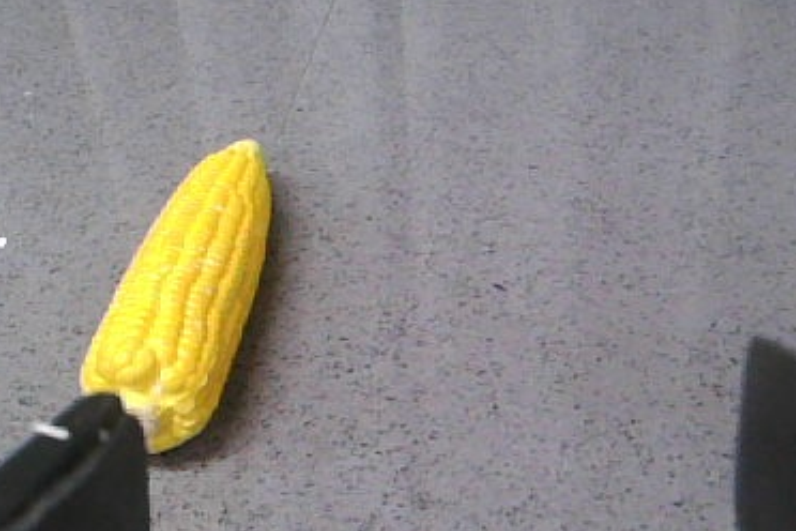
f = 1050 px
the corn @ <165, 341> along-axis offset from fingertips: 218 mm
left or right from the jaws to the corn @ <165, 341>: Left
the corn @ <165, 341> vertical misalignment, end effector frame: Down 109 mm
